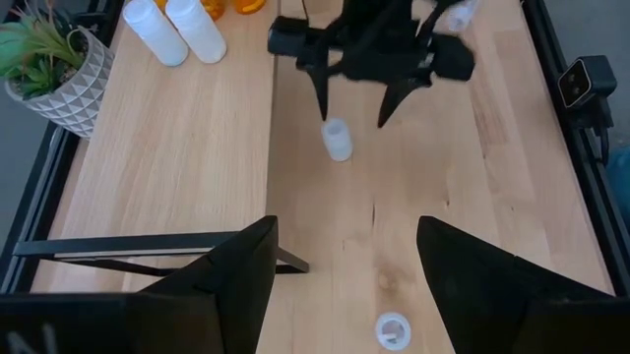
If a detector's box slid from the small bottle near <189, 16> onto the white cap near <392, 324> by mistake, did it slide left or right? Right
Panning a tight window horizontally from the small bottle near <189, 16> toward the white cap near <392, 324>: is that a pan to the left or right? Right
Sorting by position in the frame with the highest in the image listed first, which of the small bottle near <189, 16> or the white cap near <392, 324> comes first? The small bottle
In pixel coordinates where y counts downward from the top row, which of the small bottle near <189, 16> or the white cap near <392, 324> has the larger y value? The white cap
